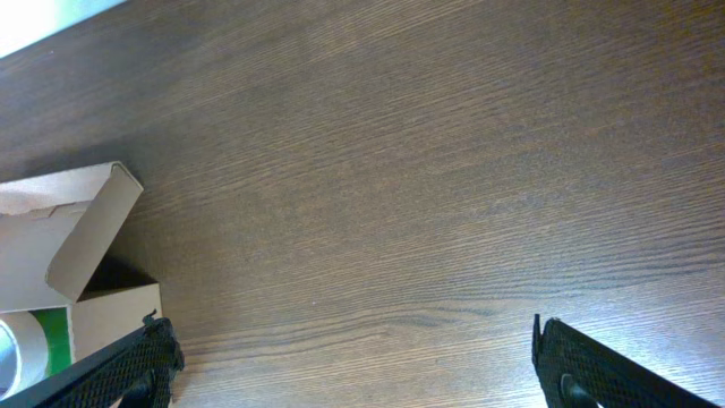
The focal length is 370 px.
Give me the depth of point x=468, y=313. 33.2 centimeters
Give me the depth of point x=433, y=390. 33.6 centimeters
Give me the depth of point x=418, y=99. 34.5 centimeters
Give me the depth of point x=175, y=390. 39.3 centimeters
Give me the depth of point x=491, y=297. 32.8 centimeters
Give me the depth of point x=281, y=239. 37.1 centimeters
